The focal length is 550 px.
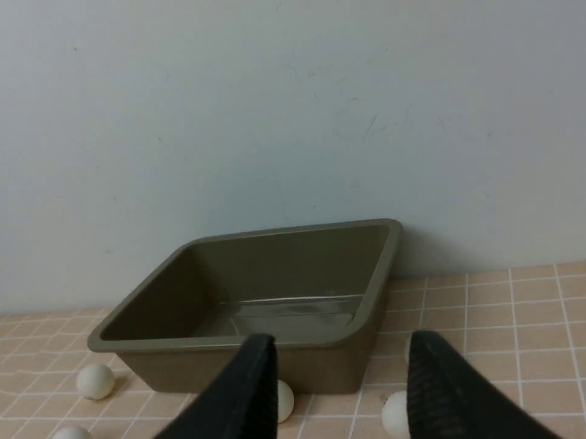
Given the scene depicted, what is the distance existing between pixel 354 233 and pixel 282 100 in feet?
0.57

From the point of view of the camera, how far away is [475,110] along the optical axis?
573 millimetres

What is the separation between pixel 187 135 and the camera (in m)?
0.68

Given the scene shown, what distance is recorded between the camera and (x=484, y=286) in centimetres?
62.5

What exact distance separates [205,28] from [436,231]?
34.9cm

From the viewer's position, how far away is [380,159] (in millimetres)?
628

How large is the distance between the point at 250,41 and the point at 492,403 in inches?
22.47

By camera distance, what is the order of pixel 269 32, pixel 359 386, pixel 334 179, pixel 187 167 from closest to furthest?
pixel 359 386
pixel 269 32
pixel 334 179
pixel 187 167

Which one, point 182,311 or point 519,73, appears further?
point 182,311

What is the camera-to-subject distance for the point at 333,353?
48.6cm

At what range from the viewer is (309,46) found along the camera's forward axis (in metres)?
0.59

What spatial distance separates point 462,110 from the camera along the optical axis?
0.58 meters

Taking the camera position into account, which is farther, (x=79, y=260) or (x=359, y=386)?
(x=79, y=260)

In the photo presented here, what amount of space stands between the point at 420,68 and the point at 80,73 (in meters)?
0.40

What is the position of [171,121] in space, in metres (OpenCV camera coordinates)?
(-0.145, -0.119, 0.678)

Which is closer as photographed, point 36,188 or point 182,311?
point 182,311

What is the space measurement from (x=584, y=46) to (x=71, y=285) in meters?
0.75

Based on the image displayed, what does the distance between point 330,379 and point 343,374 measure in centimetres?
1.7

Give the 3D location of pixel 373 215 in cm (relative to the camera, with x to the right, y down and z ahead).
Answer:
(9.8, -0.5, 66.5)

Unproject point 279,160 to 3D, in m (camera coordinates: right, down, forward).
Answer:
(-0.016, -0.071, 0.664)

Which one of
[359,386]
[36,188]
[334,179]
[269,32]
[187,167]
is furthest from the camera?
[36,188]

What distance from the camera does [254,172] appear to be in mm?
681

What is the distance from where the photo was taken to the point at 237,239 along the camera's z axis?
2.332ft
